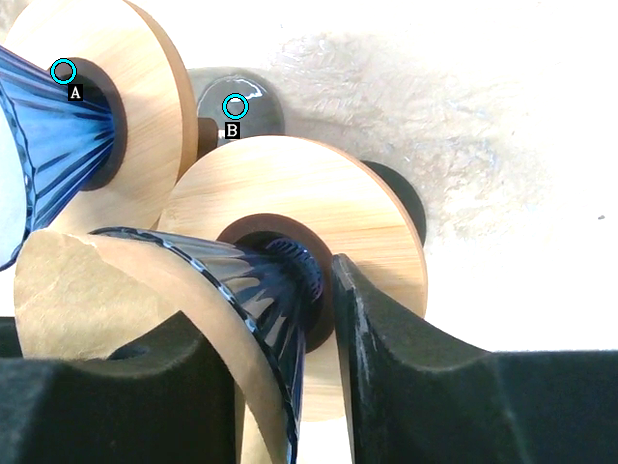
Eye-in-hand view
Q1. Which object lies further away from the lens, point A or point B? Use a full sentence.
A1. Comparing how far point A and point B are from the camera, the farther is point B.

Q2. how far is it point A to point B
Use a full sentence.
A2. As the crow flies, point A to point B is 142 millimeters.

